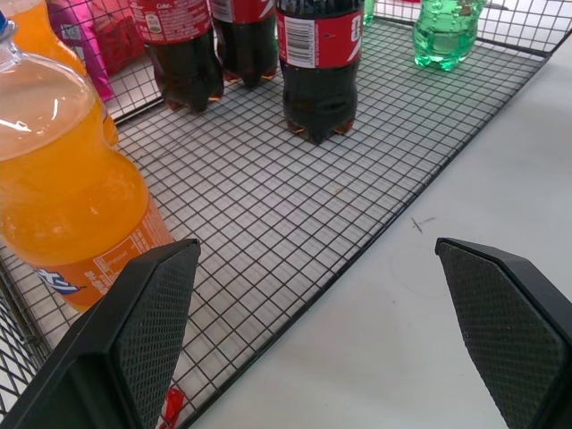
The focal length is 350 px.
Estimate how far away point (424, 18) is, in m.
0.33
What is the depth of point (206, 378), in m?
0.18
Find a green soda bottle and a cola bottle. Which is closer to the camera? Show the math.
Green soda bottle: at (445, 27), depth: about 32.3 cm
Cola bottle: at (318, 30), depth: about 22.7 cm
Comparison: 22.7 < 32.3
Closer: cola bottle
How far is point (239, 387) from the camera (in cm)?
17.3
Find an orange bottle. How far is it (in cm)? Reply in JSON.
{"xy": [80, 214], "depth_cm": 14.1}
